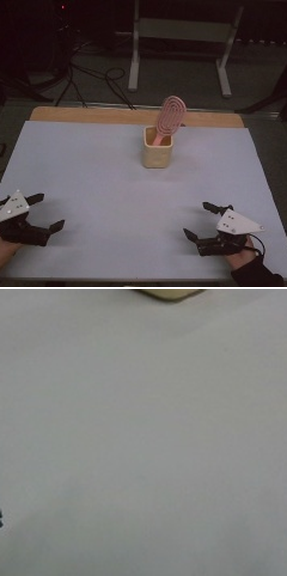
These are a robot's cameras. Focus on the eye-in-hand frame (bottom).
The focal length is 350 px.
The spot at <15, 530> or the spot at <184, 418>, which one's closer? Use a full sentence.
Of the two, the spot at <184, 418> and the spot at <15, 530>, the one nearest the camera is the spot at <15, 530>.
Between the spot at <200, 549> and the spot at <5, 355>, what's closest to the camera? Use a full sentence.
Checking the spot at <200, 549> against the spot at <5, 355>, the one with less depth is the spot at <200, 549>.
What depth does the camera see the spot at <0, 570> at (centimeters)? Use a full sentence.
The range from the camera to the spot at <0, 570> is 14.9 centimeters.
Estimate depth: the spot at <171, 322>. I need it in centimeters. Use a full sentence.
Looking through the camera, the spot at <171, 322> is about 32.8 centimeters away.
